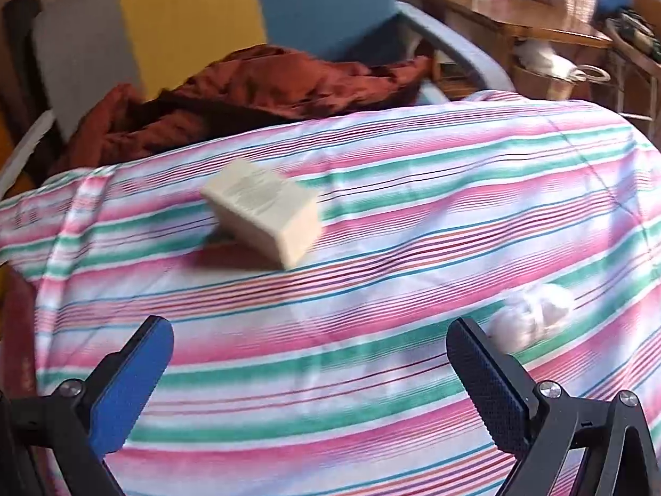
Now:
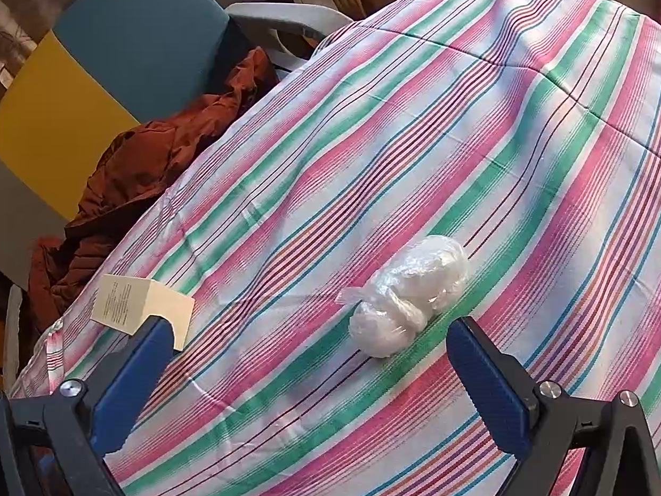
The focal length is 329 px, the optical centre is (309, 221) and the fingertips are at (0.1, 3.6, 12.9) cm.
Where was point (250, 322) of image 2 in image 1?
[388, 279]
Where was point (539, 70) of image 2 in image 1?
[639, 223]
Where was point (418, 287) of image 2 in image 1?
[552, 313]
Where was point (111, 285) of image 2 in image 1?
[250, 169]
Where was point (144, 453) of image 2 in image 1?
[195, 349]
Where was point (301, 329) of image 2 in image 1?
[432, 305]
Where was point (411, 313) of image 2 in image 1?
[539, 329]
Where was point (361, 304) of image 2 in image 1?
[515, 306]
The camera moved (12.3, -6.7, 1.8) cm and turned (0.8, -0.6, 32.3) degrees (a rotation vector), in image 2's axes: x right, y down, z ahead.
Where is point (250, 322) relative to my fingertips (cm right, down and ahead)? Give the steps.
Match in image 1: (388, 279)
Lens distortion: small
With the camera's turn undone = (388, 279) rotated by (-0.8, 0.6, -32.3) degrees = (412, 231)
Parallax in x = 412 − 250 = 162 px
Pixels from centre = 412 − 309 = 103 px
Depth = (focal length × move right − pixels from centre × move ahead) / parallax = (329 × 12.3 − 103 × 1.8) / 162 = (4046.7 − 185.4) / 162 = 3861.3 / 162 = 23.8 cm
Right of the camera ≈ -4.4 cm
Down from the camera ≈ 7.6 cm
From the fingertips = (right, down, depth) − fingertips = (-4.4, 7.6, 23.8) − (0.1, 3.6, 12.9) = (-4.5, 4.0, 10.9) cm
Between the fingers? no
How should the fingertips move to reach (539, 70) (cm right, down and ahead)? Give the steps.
Match in image 1: (639, 223)
Lens distortion: too large to triangulate
Estimated depth ≈ 20.0 cm
Right of the camera ≈ 19.0 cm
Down from the camera ≈ -12.5 cm
From the fingertips = (right, down, depth) − fingertips = (19.0, -12.5, 20.0) − (0.1, 3.6, 12.9) = (18.9, -16.1, 7.1) cm
Between the fingers? no
